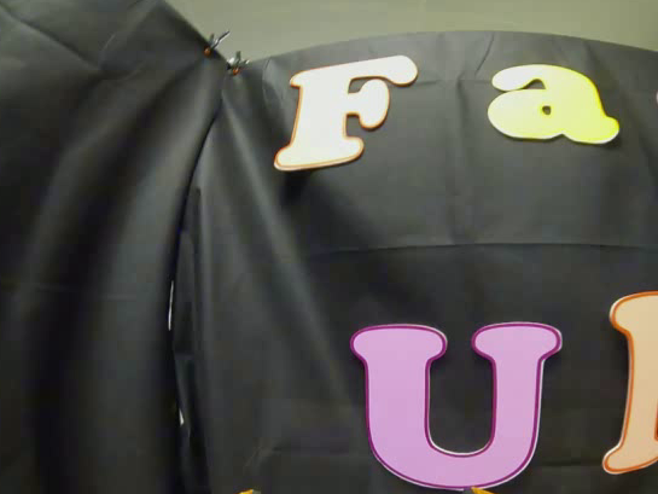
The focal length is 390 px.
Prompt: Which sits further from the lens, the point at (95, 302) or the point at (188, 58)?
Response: The point at (188, 58) is more distant.

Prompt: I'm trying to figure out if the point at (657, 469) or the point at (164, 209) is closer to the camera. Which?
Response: That would be the point at (657, 469).

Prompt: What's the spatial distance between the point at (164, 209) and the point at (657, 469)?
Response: Best guess: 925 mm.

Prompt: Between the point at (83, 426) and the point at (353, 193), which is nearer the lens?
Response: the point at (83, 426)

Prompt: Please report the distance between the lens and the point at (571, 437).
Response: The depth is 396 mm.

